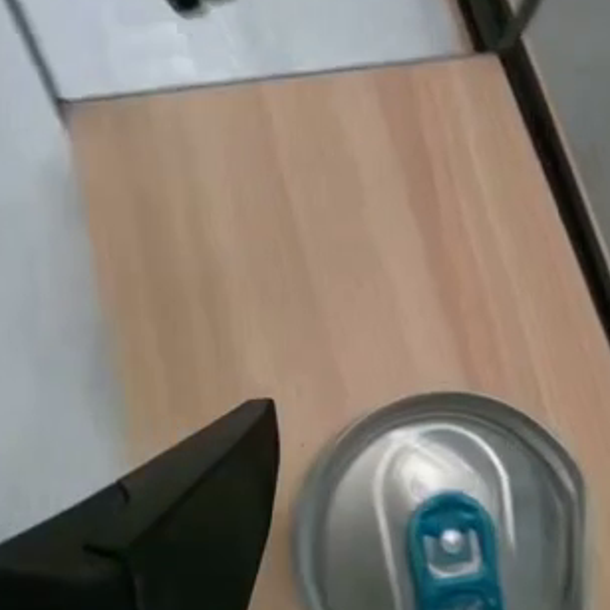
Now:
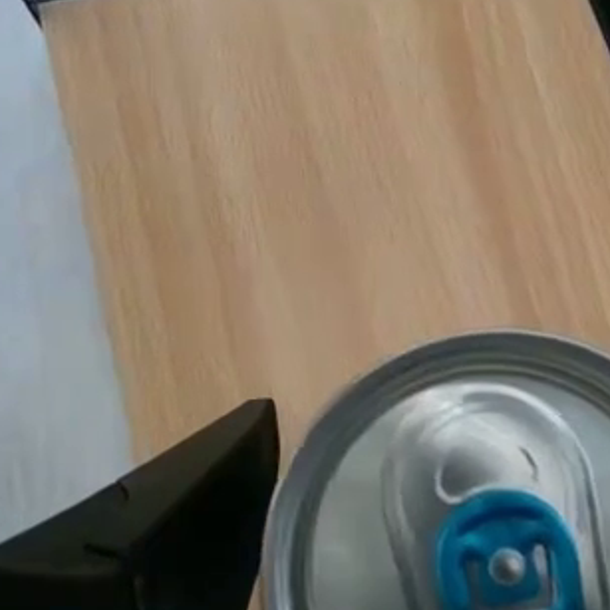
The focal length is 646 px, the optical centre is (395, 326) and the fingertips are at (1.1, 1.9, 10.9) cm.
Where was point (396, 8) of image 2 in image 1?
[370, 126]
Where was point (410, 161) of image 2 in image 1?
[379, 252]
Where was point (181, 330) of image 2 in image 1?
[182, 396]
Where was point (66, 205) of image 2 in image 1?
[66, 280]
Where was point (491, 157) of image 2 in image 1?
[446, 250]
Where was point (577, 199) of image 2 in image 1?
[514, 284]
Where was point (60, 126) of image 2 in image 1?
[75, 214]
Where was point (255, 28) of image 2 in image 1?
[253, 136]
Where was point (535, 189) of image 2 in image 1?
[481, 276]
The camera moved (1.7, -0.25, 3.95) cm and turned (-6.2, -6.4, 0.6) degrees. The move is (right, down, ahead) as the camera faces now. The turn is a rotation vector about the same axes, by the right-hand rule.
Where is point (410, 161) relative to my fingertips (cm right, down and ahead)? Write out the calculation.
In image 1: (379, 252)
Lens distortion: small
With the camera's turn undone = (379, 252) rotated by (6.2, 6.4, -0.6) degrees = (451, 179)
Shift in x = 451 − 410 = 41 px
Pixels from centre = 451 − 395 = 56 px
Depth = (focal length × move right − pixels from centre × move ahead) / shift = (646 × 1.7 − 56 × 3.95) / 41 = (1098.2 − 221.2) / 41 = 877 / 41 = 21.4 cm
Right of the camera = (x − centre x) × depth / focal length = (410 − 395) × 21.4 / 646 = 0.5 cm
Down from the camera = (y − centre y) × depth / focal length = (161 − 326) × 21.4 / 646 = -5.5 cm
From the fingertips = (right, down, depth) − fingertips = (0.5, -5.5, 21.4) − (1.1, 1.9, 10.9) = (-0.6, -7.4, 10.5) cm
Would the fingertips close on that exact spot? no
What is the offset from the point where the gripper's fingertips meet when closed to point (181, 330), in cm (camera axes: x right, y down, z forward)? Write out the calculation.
In image 1: (182, 396)
Lens distortion: small
With the camera's turn undone = (182, 396) rotated by (6.2, 6.4, -0.6) degrees = (261, 327)
Shift in x = 261 − 181 = 80 px
Pixels from centre = 261 − 395 = -134 px
Depth = (focal length × move right − pixels from centre × move ahead) / shift = (646 × 1.7 − (-134) × 3.95) / 80 = (1098.2 − (-529.3)) / 80 = 1627.5 / 80 = 20.3 cm
Right of the camera = (x − centre x) × depth / focal length = (181 − 395) × 20.3 / 646 = -6.7 cm
Down from the camera = (y − centre y) × depth / focal length = (330 − 326) × 20.3 / 646 = 0.1 cm
From the fingertips = (right, down, depth) − fingertips = (-6.7, 0.1, 20.3) − (1.1, 1.9, 10.9) = (-7.8, -1.8, 9.4) cm
Would the fingertips close on that exact spot? no
